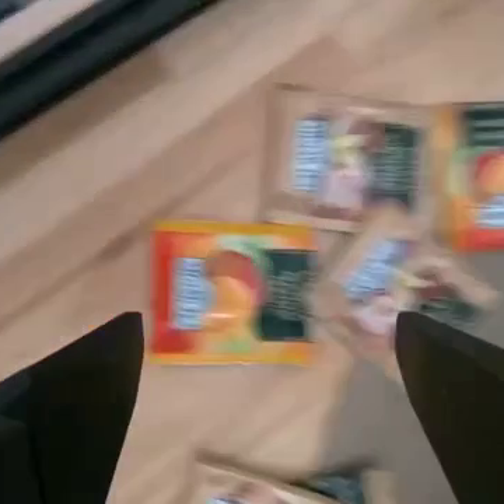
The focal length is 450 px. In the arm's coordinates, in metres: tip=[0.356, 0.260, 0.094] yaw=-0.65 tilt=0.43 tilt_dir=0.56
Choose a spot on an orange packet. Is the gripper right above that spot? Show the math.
Orange packet: at (231, 291)
Going straight down, the gripper lands at: (221, 309)
Offset right in the image ≈ 0.005 m
Offset up in the image ≈ 0.008 m
Image right, in the arm's axes = (cos(yaw), sin(yaw)) = (cos(-0.65), sin(-0.65)) = (0.796, -0.605)
Image up, in the arm's axes = (-sin(yaw), cos(yaw)) = (0.605, 0.796)
Move = offset right × image right + offset up × image up = 0.005 × (0.796, -0.605) + 0.008 × (0.605, 0.796) = (0.009, 0.003) m
New position = tip + move = (0.356, 0.260) + (0.009, 0.003) = (0.365, 0.263) m
Length of the move = √(0.009² + 0.003²) = 0.009 m
Lined up (within 0.02 m)? 0.009 < 0.02, so yes
